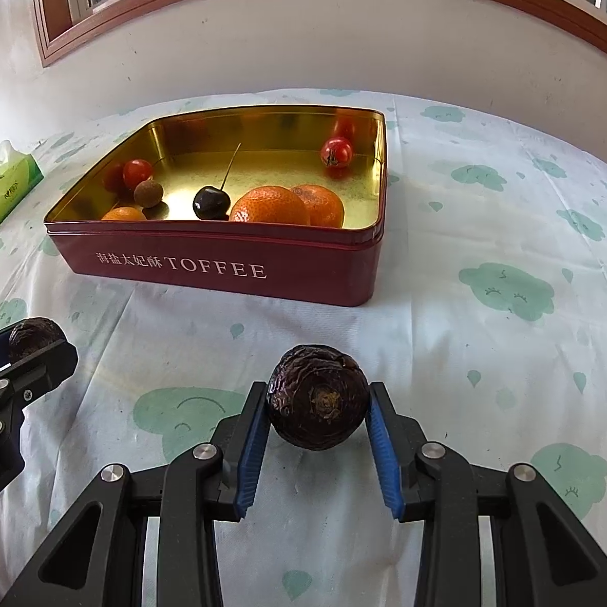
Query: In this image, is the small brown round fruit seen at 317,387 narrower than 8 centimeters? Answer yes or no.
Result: yes
